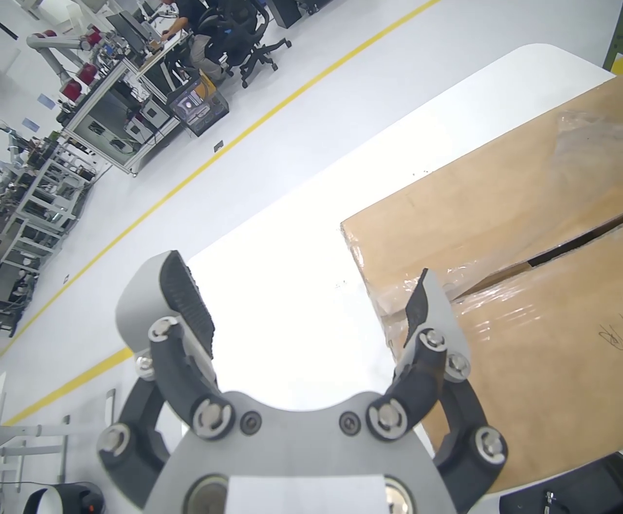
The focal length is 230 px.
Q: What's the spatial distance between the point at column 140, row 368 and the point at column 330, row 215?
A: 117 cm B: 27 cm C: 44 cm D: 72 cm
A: C
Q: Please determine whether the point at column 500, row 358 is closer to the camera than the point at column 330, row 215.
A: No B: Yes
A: B
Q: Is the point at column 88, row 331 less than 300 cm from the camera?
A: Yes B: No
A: A
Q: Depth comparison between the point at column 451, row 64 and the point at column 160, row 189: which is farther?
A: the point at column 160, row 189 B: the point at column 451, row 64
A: A
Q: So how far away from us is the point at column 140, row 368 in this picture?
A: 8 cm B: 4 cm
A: A
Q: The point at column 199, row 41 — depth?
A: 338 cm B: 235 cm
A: B
